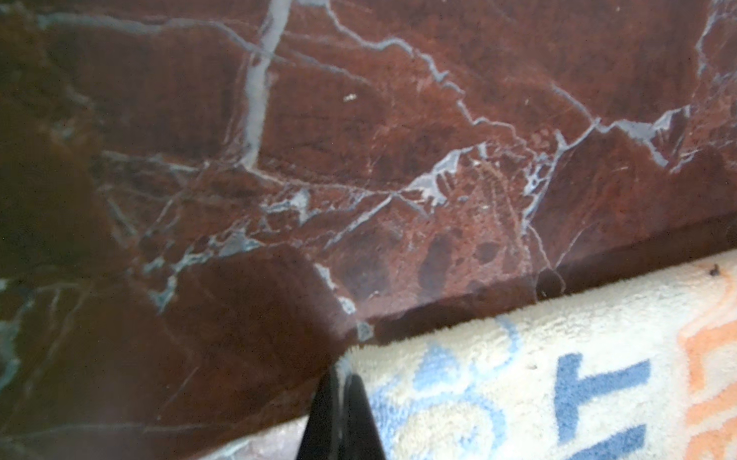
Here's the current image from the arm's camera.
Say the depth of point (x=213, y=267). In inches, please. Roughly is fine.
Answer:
3 in.
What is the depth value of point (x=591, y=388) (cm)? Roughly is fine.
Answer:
13 cm.
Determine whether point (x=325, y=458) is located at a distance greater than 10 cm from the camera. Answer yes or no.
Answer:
No.
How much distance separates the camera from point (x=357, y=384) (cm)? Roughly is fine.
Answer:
9 cm.
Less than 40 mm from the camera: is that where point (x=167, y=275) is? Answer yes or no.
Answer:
No.
